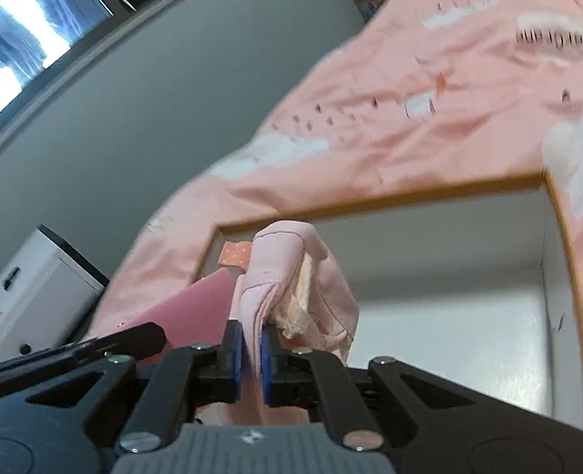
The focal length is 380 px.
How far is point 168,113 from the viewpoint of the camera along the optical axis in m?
1.407

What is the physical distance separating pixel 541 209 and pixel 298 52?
1.781 m

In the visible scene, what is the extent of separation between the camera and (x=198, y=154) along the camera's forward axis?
4.987 feet

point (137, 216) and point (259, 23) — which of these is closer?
point (137, 216)

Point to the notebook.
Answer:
(189, 312)

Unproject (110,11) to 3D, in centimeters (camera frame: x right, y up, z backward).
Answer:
(-75.4, 98.1, -128.6)

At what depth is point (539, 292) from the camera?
26.7 centimetres

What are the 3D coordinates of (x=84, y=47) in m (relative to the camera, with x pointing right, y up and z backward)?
(-0.798, 0.760, -1.197)

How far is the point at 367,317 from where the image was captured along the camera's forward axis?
35.1 cm

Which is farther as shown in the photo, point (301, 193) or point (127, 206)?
point (127, 206)

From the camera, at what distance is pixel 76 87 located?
116.2 cm

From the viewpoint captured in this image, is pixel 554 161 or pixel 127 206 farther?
pixel 127 206

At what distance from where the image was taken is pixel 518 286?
0.923 feet

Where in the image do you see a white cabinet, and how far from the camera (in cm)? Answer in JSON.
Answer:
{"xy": [42, 286], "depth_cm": 67.6}

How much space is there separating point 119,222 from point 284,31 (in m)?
1.201

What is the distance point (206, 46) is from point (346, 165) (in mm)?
1305

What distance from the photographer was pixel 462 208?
0.258 m

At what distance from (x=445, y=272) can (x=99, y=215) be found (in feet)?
4.232

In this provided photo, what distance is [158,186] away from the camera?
1.428 meters
